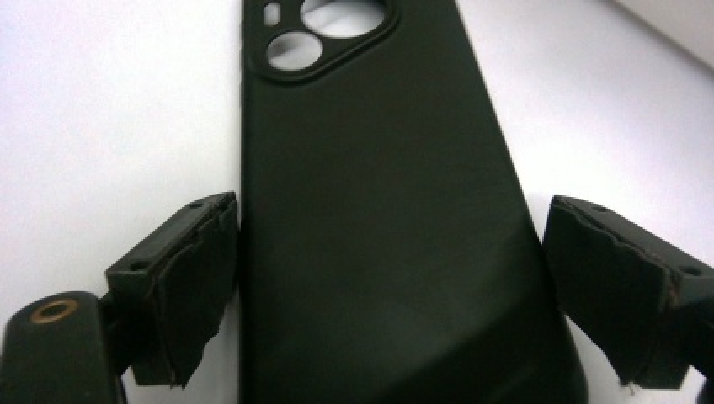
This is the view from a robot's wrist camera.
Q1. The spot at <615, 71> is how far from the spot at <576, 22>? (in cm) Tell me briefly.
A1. About 2.6 cm.

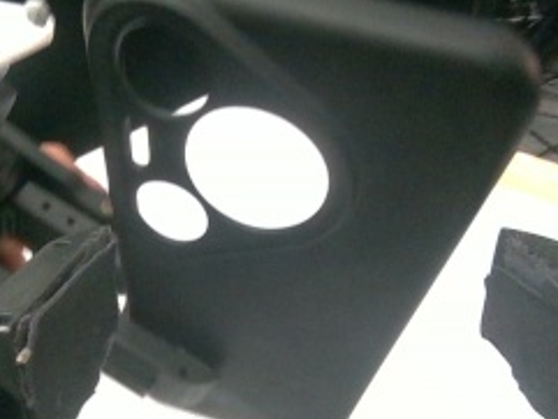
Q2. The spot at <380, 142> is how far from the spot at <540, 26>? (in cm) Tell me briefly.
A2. About 197.5 cm.

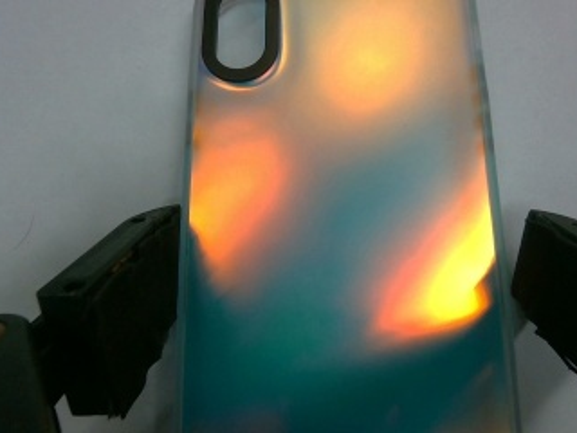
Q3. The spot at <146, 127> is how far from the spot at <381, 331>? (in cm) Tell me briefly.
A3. About 8.2 cm.

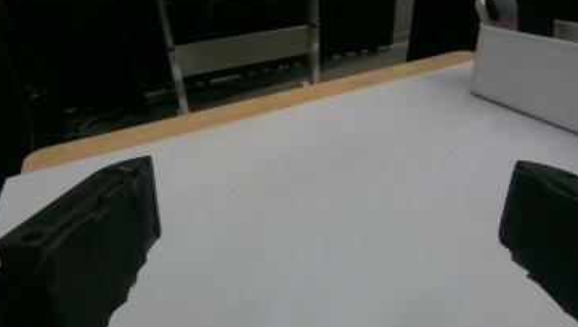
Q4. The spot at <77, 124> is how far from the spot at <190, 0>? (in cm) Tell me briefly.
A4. About 87.7 cm.

